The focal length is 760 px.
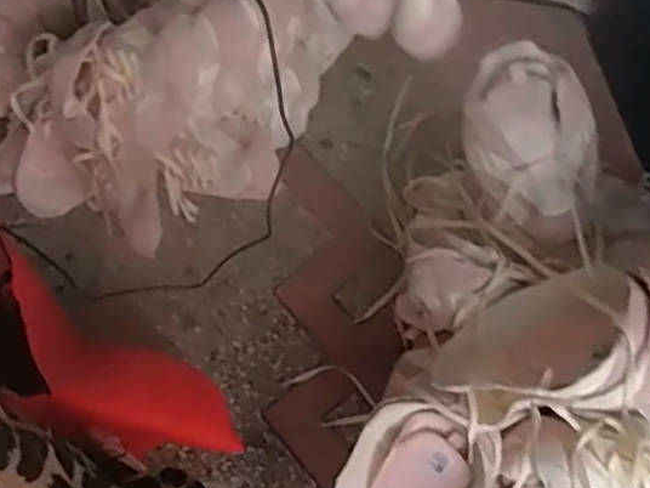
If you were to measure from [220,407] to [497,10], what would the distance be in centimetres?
88.7

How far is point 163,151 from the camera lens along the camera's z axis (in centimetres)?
101.9

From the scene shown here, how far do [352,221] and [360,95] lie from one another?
0.222 m

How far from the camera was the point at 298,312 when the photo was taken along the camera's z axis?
3.529ft

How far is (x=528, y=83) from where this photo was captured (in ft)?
2.887

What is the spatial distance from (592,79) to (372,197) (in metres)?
0.436

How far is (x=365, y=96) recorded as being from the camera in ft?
4.072

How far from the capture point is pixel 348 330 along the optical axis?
1078 millimetres

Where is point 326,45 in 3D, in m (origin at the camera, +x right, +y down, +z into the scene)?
(0.002, -0.292, 1.139)

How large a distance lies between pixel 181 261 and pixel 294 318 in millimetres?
185

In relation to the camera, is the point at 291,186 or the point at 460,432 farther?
the point at 291,186

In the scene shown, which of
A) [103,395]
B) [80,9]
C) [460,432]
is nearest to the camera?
[103,395]

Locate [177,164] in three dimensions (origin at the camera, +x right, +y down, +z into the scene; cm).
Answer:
(-20.1, -10.6, 103.4)

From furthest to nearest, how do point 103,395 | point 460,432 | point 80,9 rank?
point 80,9, point 460,432, point 103,395

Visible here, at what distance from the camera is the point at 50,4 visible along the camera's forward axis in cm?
115.8

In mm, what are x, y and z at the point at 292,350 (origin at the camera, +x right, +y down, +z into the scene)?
(-45, 150, 1053)

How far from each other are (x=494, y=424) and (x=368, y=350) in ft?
0.907

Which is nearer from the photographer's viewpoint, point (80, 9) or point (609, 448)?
point (609, 448)

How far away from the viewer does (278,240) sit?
1113mm

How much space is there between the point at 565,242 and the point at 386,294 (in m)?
0.284

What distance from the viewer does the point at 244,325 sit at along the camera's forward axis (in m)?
1.053

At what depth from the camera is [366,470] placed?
86.3 cm

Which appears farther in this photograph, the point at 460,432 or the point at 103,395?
the point at 460,432
